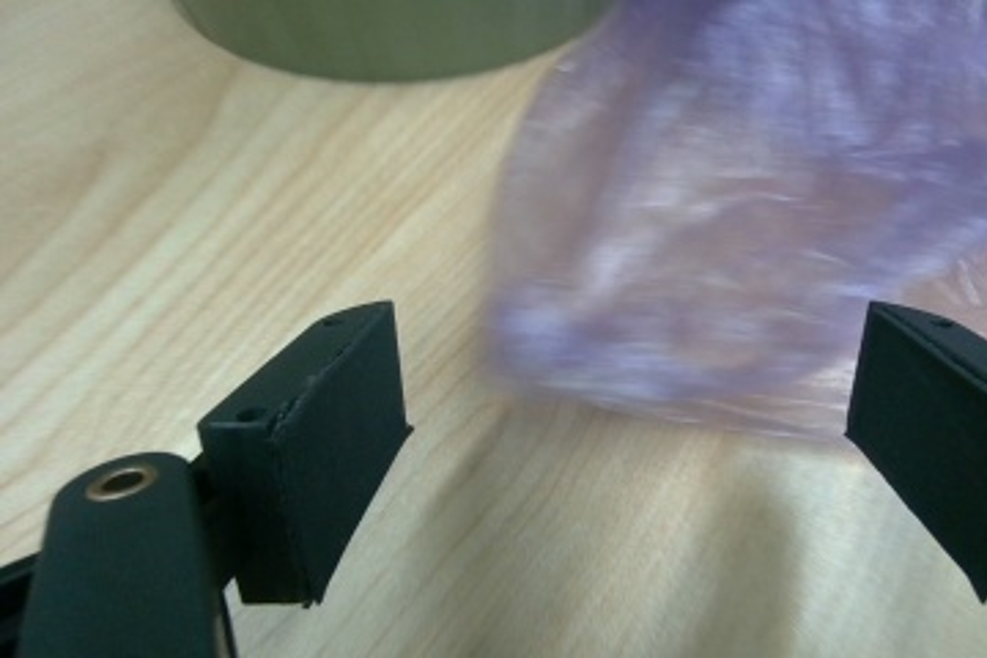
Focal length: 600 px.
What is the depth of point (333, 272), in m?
0.14
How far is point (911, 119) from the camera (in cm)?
17.5
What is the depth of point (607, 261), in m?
0.14
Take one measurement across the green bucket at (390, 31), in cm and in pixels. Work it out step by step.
Physical size ~ 10.6 cm
Opposite edges: (209, 41), (568, 41)
Size in the image = 568 - 209 = 359 px
